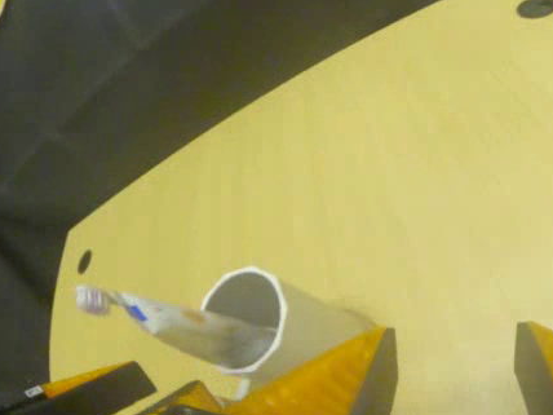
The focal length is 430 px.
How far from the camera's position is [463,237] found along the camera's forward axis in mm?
295

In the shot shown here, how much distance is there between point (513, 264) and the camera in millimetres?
256

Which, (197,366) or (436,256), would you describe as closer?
(436,256)

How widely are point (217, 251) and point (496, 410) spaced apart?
336 mm

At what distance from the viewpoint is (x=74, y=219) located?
0.949 m

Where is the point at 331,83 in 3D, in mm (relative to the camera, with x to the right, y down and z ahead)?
(68, -191, 557)

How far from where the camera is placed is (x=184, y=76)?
0.647m

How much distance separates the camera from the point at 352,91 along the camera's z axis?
0.514 metres

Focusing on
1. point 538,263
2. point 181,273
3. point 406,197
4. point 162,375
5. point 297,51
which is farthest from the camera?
point 297,51

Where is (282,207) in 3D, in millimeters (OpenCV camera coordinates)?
(6, 0, 449)

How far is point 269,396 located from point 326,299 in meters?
0.235

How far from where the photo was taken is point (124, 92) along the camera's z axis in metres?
0.676

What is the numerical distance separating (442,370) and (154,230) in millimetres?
460

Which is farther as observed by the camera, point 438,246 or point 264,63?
point 264,63

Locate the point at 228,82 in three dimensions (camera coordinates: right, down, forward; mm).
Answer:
(-87, -219, 653)

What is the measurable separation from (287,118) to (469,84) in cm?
25.4

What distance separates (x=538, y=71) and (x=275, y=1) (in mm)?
378

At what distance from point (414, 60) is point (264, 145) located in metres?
0.228

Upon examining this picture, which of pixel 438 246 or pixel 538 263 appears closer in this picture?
pixel 538 263

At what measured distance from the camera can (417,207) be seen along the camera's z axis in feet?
1.109

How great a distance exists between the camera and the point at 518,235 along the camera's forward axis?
0.871ft

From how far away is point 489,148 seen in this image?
32.7 cm

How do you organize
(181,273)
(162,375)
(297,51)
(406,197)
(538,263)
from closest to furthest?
(538,263) → (406,197) → (162,375) → (181,273) → (297,51)
